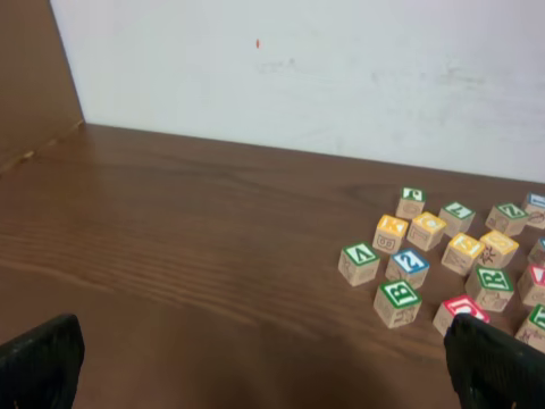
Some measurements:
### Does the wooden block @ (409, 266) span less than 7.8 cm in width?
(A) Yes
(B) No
(A)

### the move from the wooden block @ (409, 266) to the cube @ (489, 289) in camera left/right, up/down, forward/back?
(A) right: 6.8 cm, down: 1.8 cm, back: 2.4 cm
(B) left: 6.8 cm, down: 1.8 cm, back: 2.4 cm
(A)

